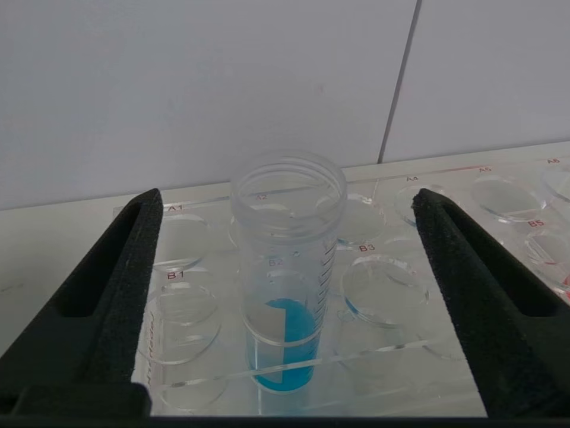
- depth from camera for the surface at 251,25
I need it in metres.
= 0.214
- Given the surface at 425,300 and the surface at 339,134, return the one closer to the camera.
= surface at 425,300
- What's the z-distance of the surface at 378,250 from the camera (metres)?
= 0.246
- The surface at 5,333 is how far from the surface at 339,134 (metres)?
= 0.246
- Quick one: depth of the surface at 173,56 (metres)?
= 0.215
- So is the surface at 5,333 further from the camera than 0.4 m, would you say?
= No
